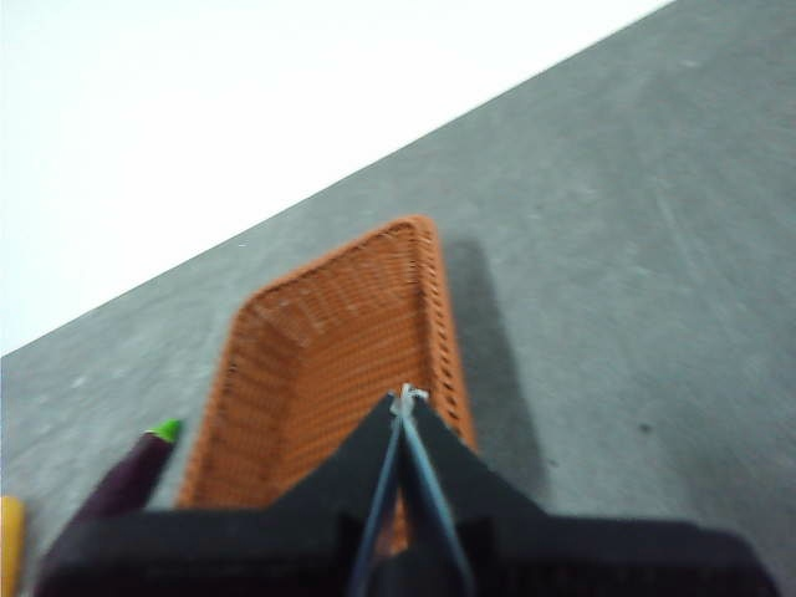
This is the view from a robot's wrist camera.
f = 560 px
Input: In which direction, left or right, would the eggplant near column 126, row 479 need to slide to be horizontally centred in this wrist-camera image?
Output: right
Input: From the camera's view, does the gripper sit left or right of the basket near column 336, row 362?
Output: right
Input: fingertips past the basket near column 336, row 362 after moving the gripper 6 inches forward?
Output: no
